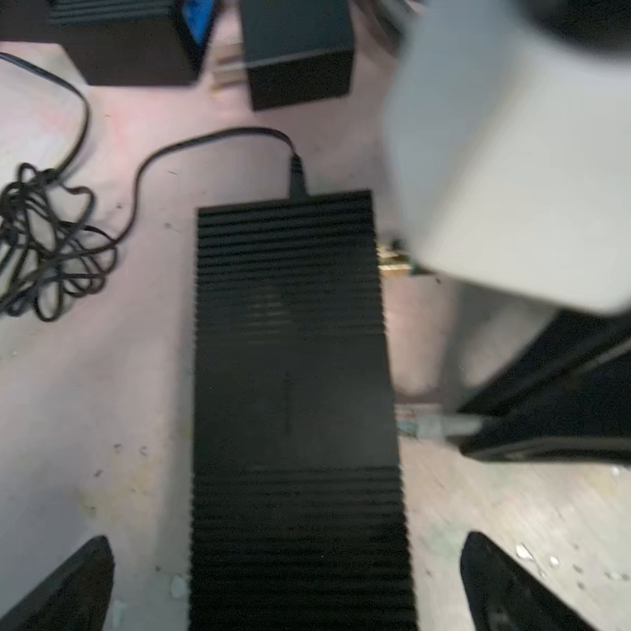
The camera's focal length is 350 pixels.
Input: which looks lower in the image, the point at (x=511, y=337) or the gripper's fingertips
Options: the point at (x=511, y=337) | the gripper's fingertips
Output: the gripper's fingertips
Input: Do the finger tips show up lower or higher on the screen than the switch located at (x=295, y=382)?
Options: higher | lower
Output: lower
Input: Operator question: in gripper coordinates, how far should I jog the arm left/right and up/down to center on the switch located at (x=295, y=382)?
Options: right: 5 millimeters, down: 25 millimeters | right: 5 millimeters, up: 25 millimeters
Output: right: 5 millimeters, up: 25 millimeters
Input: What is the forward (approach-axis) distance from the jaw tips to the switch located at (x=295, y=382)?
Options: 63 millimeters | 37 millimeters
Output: 37 millimeters
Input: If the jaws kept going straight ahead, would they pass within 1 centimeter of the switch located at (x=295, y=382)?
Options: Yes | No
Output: No
